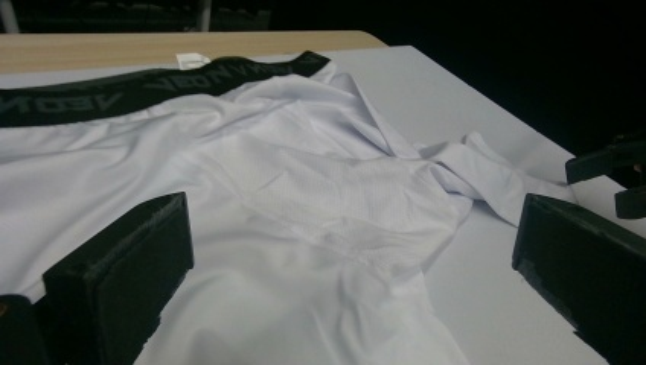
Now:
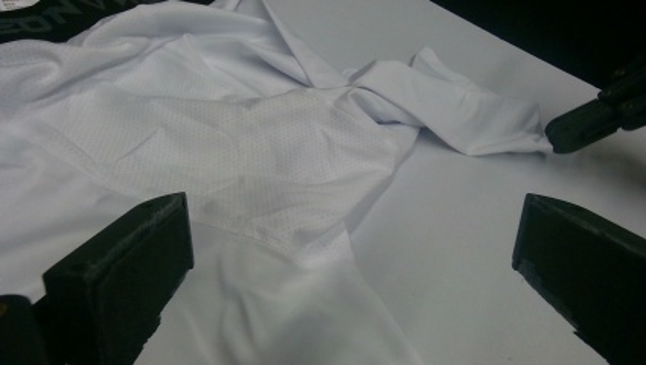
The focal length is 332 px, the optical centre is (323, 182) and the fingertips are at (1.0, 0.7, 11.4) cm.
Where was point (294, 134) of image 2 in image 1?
[383, 191]
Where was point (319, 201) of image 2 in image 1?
[406, 245]
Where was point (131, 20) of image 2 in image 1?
[268, 87]
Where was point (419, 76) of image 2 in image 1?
[480, 158]
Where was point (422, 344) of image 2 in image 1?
out of view
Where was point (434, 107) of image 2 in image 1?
[489, 183]
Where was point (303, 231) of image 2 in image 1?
[398, 266]
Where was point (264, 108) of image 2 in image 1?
[364, 168]
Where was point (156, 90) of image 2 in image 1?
[278, 140]
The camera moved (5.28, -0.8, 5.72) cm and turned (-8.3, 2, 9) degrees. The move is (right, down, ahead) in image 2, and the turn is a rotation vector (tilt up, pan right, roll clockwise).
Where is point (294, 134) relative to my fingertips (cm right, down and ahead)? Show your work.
In image 1: (383, 191)
Lens distortion: small
With the camera's turn undone = (383, 191) rotated by (8.3, -2, -9) degrees = (368, 134)
Disparity in x = 368 − 294 = 74 px
Pixels from centre = 368 − 323 = 45 px
Depth = (focal length × move right − pixels from centre × move ahead) ÷ disparity = (332 × 5.28 − 45 × 5.72) ÷ 74 = (1752.96 − 257.4) ÷ 74 = 1495.56 ÷ 74 = 20.2 cm
Right of the camera = (x − centre x) × depth ÷ focal length = (294 − 323) × 20.2 ÷ 332 = -1.8 cm
Down from the camera = (y − centre y) × depth ÷ focal length = (134 − 182) × 20.2 ÷ 332 = -2.9 cm
From the fingertips = (right, down, depth) − fingertips = (-1.8, -2.9, 20.2) − (1.0, 0.7, 11.4) = (-2.8, -3.6, 8.8) cm
Between the fingers? no
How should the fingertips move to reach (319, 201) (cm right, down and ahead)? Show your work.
In image 1: (406, 245)
Lens distortion: small
With the camera's turn undone = (406, 245) rotated by (8.3, -2, -9) degrees = (398, 184)
Disparity in x = 398 − 319 = 79 px
Pixels from centre = 398 − 323 = 75 px
Depth = (focal length × move right − pixels from centre × move ahead) ÷ disparity = (332 × 5.28 − 75 × 5.72) ÷ 79 = (1752.96 − 429) ÷ 79 = 1323.96 ÷ 79 = 16.8 cm
Right of the camera = (x − centre x) × depth ÷ focal length = (319 − 323) × 16.8 ÷ 332 = -0.2 cm
Down from the camera = (y − centre y) × depth ÷ focal length = (201 − 182) × 16.8 ÷ 332 = 1.0 cm
From the fingertips = (right, down, depth) − fingertips = (-0.2, 1.0, 16.8) − (1.0, 0.7, 11.4) = (-1.2, 0.3, 5.4) cm
Between the fingers? no
